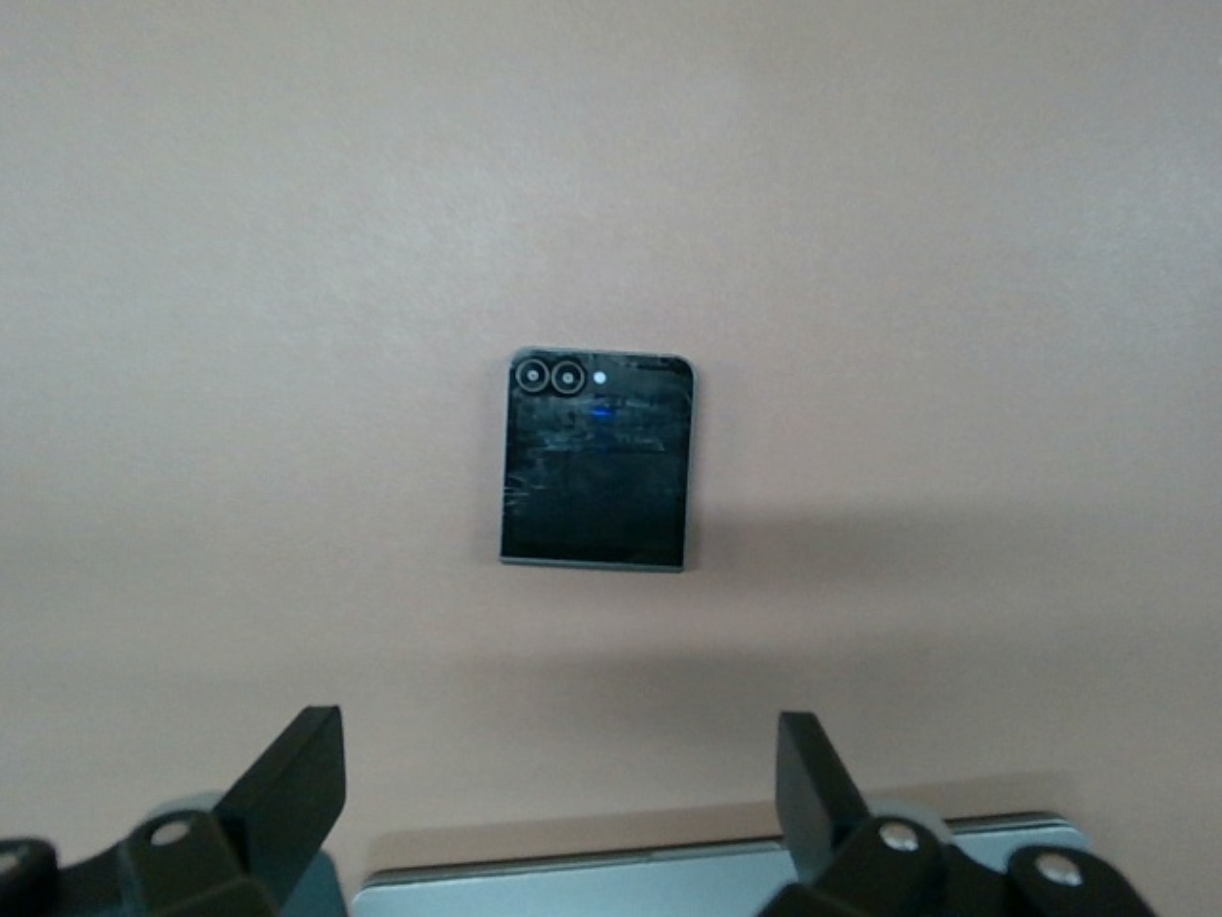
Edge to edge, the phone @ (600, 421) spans 6.9 centimetres.
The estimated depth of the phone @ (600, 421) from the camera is 28.1 centimetres.
